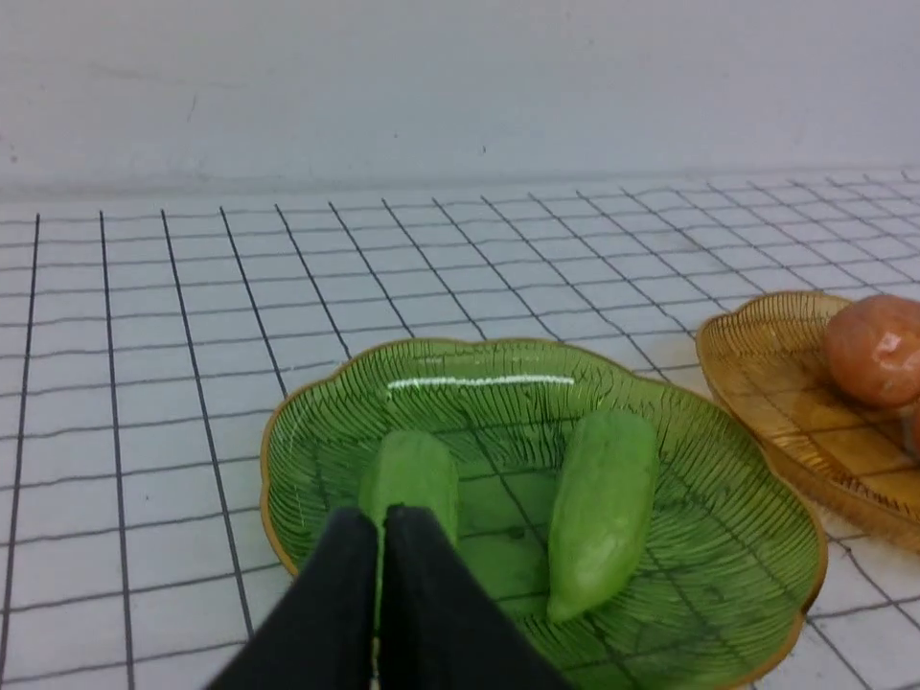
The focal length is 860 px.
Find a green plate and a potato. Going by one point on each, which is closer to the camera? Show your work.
Green plate: pixel (700, 626), depth ≈ 37.1 cm
Potato: pixel (886, 346), depth ≈ 51.5 cm
Compare the depths: 37.1 < 51.5
Closer to the camera: green plate
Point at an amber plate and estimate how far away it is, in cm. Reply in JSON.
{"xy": [840, 448], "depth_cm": 50.6}
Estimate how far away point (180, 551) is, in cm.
39.6
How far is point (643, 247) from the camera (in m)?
0.731
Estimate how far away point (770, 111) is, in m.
0.874
